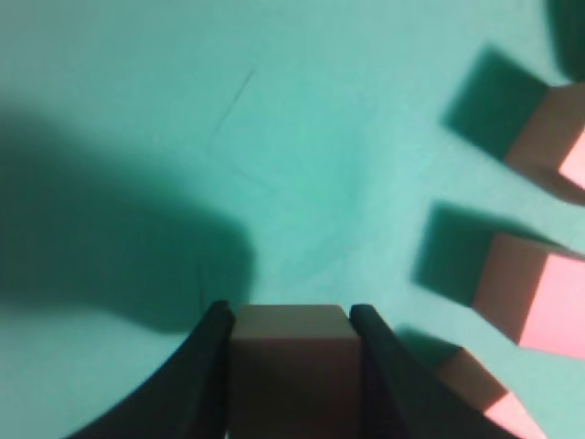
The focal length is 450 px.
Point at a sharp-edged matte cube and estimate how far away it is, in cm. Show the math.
Position in the image: (295, 388)
Endpoints: (230, 372), (359, 372)
Apparent span = 359 - 230 = 129 px
Real span ≈ 2.8 cm
Depth = focal length · real span / apparent span = 450 · 2.8 / 129 = 9.8 cm
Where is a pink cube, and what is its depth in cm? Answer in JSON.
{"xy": [531, 288], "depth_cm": 13.9}
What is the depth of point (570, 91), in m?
0.143
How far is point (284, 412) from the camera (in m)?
0.098
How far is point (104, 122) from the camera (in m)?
0.145
